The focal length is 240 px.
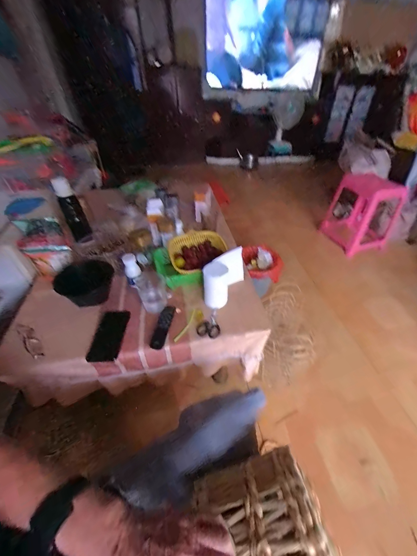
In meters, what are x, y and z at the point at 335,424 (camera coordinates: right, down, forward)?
(0.491, 0.563, 0.855)

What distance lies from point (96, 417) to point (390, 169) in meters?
2.619

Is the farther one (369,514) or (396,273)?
(396,273)

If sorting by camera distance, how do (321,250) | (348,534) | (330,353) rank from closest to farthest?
(348,534)
(330,353)
(321,250)

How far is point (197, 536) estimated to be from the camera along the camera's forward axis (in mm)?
261

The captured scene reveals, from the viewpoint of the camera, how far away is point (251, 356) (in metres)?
0.709

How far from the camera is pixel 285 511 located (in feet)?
0.984

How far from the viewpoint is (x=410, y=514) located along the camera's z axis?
0.633m

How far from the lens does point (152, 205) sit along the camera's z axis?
38.53 inches

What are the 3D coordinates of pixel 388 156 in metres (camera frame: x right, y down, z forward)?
(1.522, -1.010, 1.955)

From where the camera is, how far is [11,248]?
2.879 feet

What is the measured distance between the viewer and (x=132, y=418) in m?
0.729

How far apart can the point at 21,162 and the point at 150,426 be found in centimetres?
156.8

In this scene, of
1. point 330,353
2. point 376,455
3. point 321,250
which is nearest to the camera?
point 376,455

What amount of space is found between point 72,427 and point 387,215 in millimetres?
2261

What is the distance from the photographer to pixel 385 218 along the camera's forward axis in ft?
5.845

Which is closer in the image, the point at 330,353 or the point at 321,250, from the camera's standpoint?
the point at 330,353

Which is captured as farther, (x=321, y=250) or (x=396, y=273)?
(x=321, y=250)

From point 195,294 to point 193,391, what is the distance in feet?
1.484

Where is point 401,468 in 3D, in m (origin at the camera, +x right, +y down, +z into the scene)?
(0.622, 0.615, 0.696)

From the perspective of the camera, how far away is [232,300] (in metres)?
0.930

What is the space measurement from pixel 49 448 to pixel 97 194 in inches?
42.49

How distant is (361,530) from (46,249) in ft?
4.110
